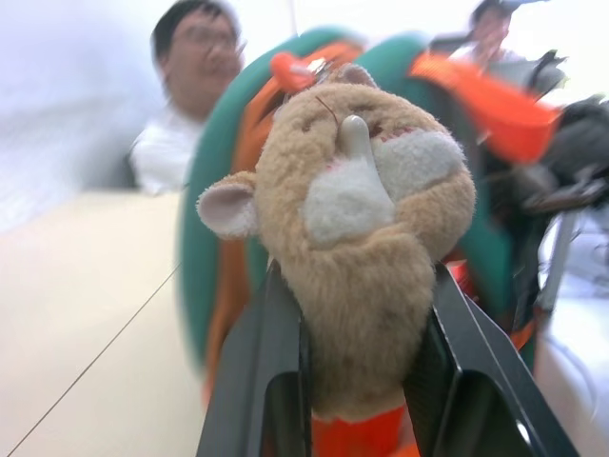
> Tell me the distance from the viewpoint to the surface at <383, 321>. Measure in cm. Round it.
The camera is 6 centimetres from the surface at <383, 321>.
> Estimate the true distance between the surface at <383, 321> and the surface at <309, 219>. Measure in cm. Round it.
I get 2 centimetres.
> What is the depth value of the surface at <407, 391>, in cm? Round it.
Roughly 7 centimetres.
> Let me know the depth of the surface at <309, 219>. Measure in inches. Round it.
Somewhere near 3 inches.
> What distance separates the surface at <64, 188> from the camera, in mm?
The camera is 744 millimetres from the surface at <64, 188>.
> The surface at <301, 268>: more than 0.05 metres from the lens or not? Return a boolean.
true
